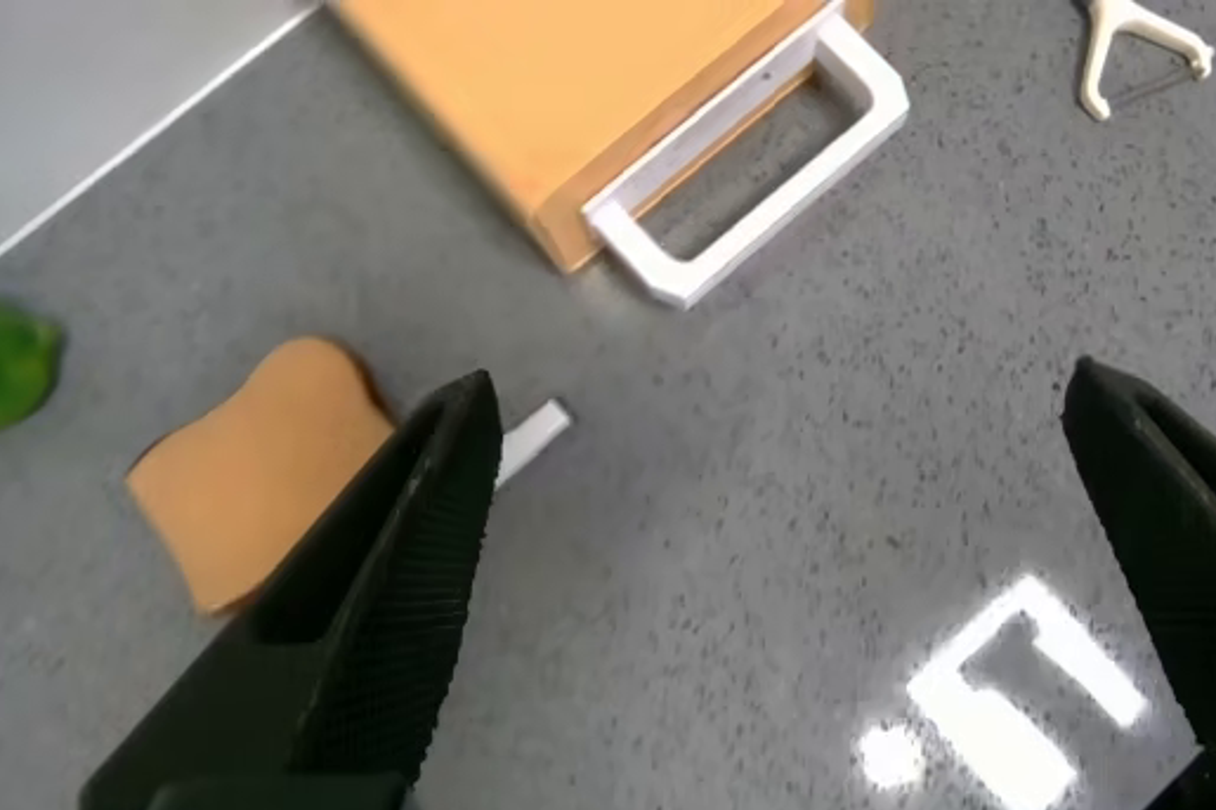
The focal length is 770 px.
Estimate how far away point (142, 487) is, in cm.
33.7
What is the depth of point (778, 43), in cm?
32.3
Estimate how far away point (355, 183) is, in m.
0.380
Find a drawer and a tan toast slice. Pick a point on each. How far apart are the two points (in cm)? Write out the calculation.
Drawer: pixel (572, 95), depth ≈ 30.5 cm
Tan toast slice: pixel (242, 473), depth ≈ 33.6 cm
Difference in the image plane ≈ 21.7 cm
Depth difference = 33.6 - 30.5 = 3.1 cm
Distance = √(difference in the image plane² + depth difference²) = √(21.7² + 3.1²) = 21.9 cm
